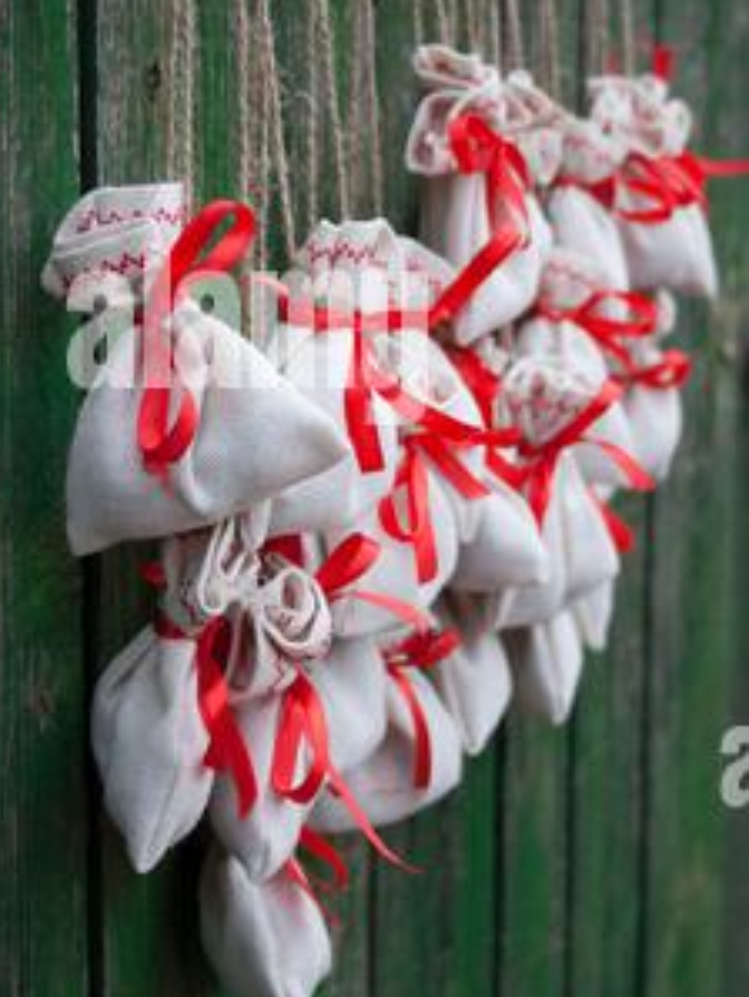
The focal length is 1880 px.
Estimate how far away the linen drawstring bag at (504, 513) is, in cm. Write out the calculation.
Endpoints: (484, 358), (492, 596)
True size ≈ 13.2 cm
Size in pixels = sqrt((492 - 484)^2 + (596 - 358)^2) = 238 px
Depth = focal length * true size / size in pixels = 1880 * 13.2 / 238 = 104.3 cm
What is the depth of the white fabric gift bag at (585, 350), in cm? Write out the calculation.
Endpoints: (594, 266), (588, 475)
True size ≈ 13.1 cm
Size in pixels = sqrt((594 - 588)^2 + (475 - 266)^2) = 209 px
Depth = focal length * true size / size in pixels = 1880 * 13.1 / 209 = 117.8 cm
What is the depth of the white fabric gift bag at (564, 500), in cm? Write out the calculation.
Endpoints: (545, 357), (548, 619)
True size ≈ 15.7 cm
Size in pixels = sqrt((548 - 545)^2 + (619 - 357)^2) = 262 px
Depth = focal length * true size / size in pixels = 1880 * 15.7 / 262 = 112.7 cm
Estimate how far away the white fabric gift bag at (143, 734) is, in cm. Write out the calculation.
Endpoints: (137, 633), (164, 858)
True size ≈ 10.3 cm
Size in pixels = sqrt((164 - 137)^2 + (858 - 633)^2) = 227 px
Depth = focal length * true size / size in pixels = 1880 * 10.3 / 227 = 85.3 cm
